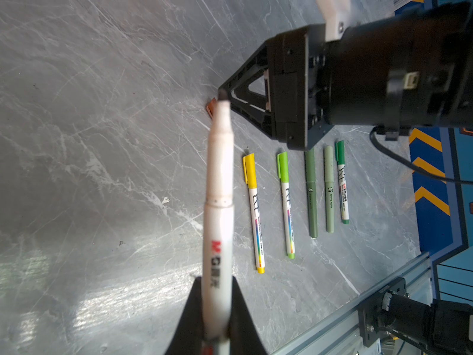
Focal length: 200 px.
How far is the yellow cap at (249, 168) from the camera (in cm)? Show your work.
Real size ≈ 4.0 cm
Endpoints: (248, 155), (251, 188)
Size in the image = √((251 − 248)² + (188 − 155)²) = 33 px
Distance from the camera = focal length × real size ÷ size in the image = 200 × 4.0 ÷ 33 = 24.2 cm
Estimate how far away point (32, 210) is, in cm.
15.1
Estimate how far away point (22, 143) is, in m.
0.151
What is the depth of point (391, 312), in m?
0.382
